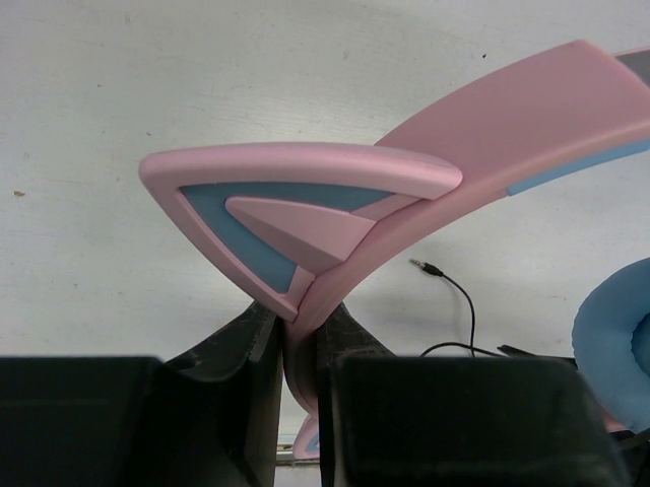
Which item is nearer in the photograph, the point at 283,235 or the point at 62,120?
the point at 283,235

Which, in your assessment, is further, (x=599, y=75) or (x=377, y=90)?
(x=377, y=90)

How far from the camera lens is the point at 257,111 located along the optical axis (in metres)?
0.323

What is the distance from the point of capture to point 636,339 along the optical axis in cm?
15.8

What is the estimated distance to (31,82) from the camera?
286 millimetres

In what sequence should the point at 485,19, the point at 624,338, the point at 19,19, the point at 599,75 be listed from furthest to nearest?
1. the point at 485,19
2. the point at 19,19
3. the point at 624,338
4. the point at 599,75

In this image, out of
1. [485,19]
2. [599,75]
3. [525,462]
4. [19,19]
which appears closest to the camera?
[525,462]

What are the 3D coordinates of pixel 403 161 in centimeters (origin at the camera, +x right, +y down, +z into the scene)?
(1.6, -1.6, 7.6)

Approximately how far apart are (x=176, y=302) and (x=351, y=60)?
0.252 meters

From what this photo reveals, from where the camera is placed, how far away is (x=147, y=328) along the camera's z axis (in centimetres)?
33.9

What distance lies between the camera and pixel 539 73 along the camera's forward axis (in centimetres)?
7.9

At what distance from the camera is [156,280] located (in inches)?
13.08

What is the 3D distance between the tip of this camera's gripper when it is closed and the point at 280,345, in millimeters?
33

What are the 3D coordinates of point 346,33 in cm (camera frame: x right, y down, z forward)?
(2.4, -17.5, 32.5)

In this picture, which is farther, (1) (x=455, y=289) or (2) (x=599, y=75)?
(1) (x=455, y=289)

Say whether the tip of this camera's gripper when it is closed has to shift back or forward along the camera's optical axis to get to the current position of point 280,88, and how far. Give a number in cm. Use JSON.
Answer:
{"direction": "forward", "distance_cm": 17.3}

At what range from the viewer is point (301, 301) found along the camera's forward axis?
0.102 meters

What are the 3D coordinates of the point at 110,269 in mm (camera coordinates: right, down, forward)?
(-169, 18, 323)

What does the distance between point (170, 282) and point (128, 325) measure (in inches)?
1.99

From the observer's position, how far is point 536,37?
35.9 cm

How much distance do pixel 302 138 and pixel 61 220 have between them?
201mm

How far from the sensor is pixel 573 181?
1.301 feet

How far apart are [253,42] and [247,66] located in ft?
0.063

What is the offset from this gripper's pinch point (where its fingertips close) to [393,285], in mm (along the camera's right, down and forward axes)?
(77, 20, 229)

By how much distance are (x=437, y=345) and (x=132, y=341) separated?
286 millimetres

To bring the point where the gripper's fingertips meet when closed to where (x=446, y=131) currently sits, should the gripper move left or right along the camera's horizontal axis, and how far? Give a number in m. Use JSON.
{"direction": "right", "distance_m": 0.031}

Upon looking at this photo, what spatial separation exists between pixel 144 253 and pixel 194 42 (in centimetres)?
17.0
